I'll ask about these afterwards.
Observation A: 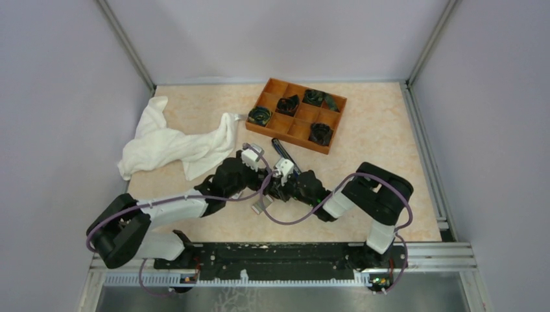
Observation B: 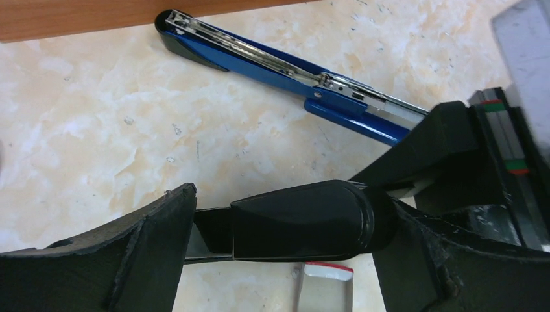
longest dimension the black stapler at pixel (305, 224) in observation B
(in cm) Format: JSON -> {"answer_cm": 9.3}
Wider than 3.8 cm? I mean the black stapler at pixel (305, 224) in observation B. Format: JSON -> {"answer": false}
